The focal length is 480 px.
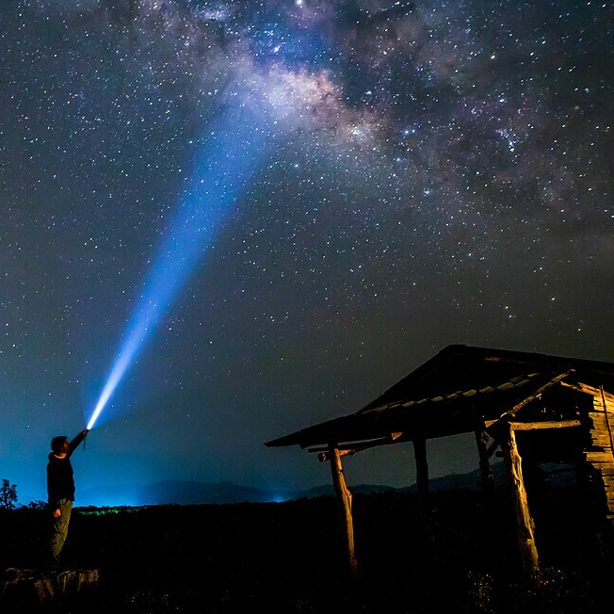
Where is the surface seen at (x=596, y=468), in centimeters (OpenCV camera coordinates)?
(543, 302, 914)

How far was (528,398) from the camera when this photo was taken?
25.7 feet

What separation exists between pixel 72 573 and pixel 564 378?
349 inches

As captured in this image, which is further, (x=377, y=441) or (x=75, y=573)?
(x=377, y=441)

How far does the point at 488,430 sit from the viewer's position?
7.73m

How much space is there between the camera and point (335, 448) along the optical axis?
1031 centimetres

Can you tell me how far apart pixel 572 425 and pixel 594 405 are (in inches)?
34.6

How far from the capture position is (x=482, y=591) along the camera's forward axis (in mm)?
7411

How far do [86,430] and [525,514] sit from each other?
7.72m

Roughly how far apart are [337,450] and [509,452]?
12.3 feet

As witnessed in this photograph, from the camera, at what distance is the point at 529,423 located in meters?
7.95

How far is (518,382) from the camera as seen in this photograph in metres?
8.33

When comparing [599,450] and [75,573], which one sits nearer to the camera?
[75,573]

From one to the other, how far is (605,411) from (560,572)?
360 cm

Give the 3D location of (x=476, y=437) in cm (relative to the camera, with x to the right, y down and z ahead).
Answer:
(286, 219, 818)

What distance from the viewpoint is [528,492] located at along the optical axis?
1291 cm

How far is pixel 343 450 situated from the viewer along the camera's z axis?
10.5m

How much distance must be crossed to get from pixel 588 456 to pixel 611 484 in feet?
2.69

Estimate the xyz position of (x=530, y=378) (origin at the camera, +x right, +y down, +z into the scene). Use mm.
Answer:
(3926, 1241, 8535)

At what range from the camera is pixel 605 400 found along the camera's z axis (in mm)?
9702
